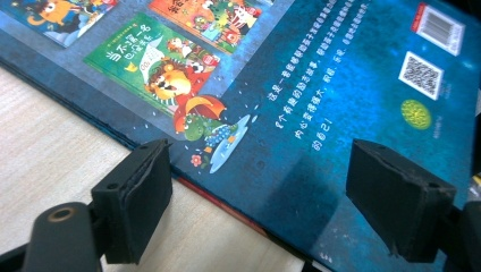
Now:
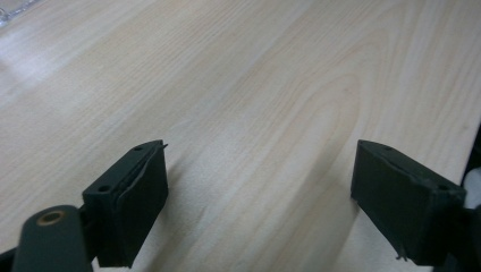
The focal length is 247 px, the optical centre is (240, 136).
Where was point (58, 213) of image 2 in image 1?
on the gripper
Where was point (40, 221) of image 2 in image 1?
on the gripper
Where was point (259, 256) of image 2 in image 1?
out of view
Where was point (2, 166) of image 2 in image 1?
out of view
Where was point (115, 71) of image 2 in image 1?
out of view
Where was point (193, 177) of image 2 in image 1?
hidden
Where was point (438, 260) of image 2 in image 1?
on the gripper
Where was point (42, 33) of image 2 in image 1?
out of view
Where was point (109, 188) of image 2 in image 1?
on the gripper
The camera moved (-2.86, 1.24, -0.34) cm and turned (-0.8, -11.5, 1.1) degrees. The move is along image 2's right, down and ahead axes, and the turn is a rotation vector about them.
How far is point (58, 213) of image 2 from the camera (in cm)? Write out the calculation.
Same point in image 1: it moves with the camera, so can't triangulate
Depth ≈ 5.9 cm
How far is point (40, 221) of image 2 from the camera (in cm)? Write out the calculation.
Same point in image 1: it moves with the camera, so can't triangulate
Depth ≈ 5.6 cm
